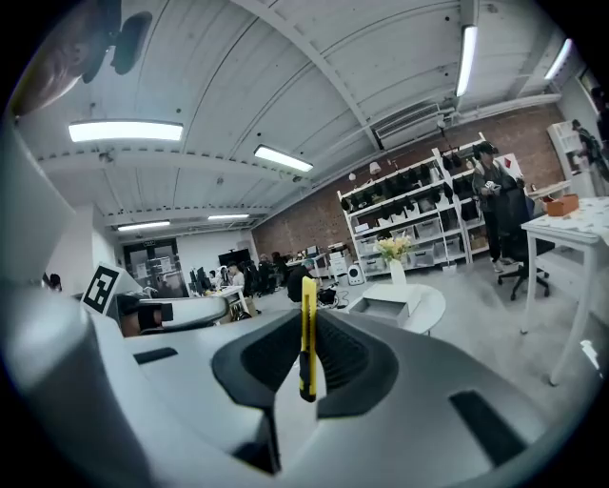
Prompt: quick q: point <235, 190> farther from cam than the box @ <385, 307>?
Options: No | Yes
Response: Yes

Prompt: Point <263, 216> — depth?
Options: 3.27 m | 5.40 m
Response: 5.40 m

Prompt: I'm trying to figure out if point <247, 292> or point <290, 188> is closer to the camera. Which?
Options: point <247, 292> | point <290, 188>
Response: point <247, 292>

